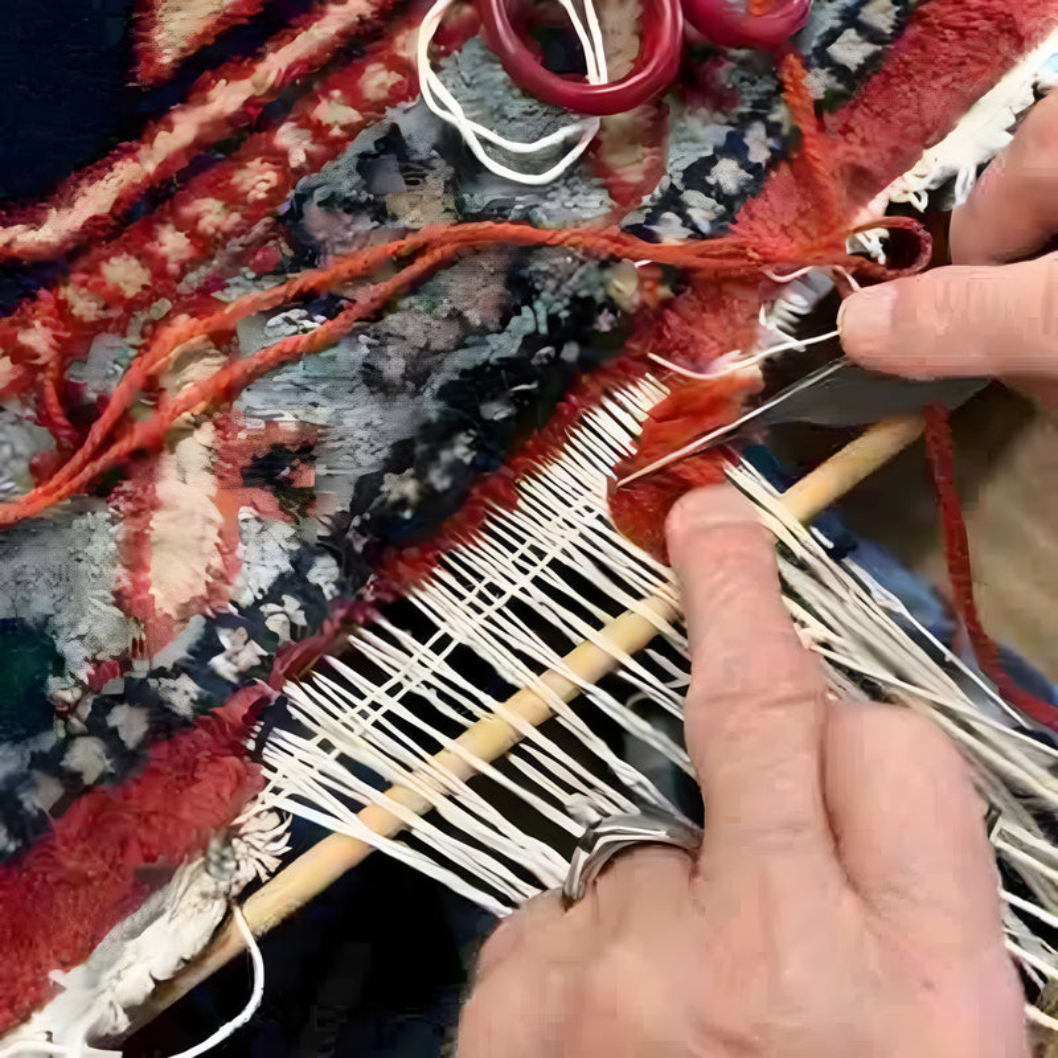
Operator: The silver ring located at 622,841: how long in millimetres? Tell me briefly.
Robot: Looks like 21 millimetres.
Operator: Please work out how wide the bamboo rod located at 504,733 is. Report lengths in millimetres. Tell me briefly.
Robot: Just about 7 millimetres.
